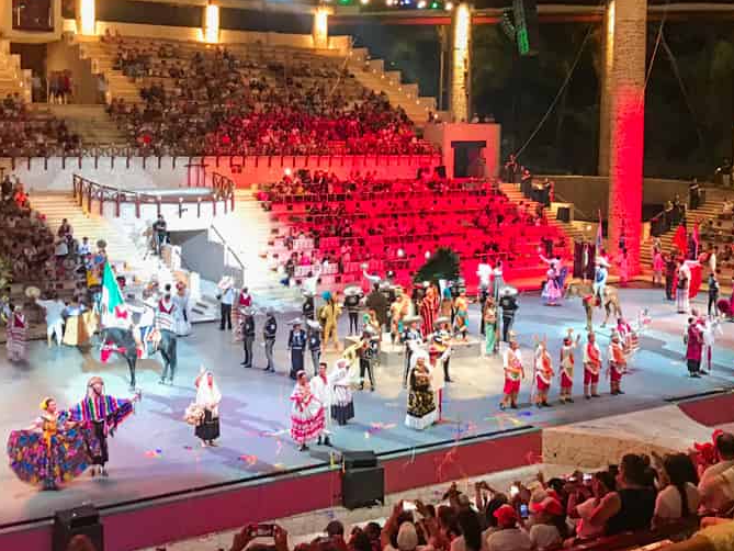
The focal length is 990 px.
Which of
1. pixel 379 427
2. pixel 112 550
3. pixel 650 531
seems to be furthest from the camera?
pixel 379 427

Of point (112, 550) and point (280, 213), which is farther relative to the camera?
point (280, 213)

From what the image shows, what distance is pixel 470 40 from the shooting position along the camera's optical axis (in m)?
33.9

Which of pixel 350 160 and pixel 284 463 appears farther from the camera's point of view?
pixel 350 160

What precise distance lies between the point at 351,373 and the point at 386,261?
30.8ft

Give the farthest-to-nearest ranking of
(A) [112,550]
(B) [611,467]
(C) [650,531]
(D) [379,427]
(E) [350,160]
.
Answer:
1. (E) [350,160]
2. (D) [379,427]
3. (A) [112,550]
4. (B) [611,467]
5. (C) [650,531]

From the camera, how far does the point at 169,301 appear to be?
50.2ft

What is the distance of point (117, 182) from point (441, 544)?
20779mm

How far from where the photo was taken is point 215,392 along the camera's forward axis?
11813 mm

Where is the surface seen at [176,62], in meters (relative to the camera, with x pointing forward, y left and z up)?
(31.69, 6.27, 7.01)

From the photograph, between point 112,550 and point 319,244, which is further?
point 319,244

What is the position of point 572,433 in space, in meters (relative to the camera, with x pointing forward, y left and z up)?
(13.07, -2.62, -2.01)

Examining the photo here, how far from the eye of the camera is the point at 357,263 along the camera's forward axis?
2389cm

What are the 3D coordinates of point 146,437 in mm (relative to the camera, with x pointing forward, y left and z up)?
(12174, 2723, -1989)

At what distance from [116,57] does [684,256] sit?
18.0 meters

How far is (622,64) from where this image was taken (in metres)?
23.1

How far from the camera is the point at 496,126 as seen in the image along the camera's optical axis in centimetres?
3214

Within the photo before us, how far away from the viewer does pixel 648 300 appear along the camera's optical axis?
2370 centimetres

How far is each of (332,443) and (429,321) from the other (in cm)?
520

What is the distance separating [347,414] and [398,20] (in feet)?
90.6

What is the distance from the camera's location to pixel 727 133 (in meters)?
37.5

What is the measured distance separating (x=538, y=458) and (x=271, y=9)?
26.3 meters

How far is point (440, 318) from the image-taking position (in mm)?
17301
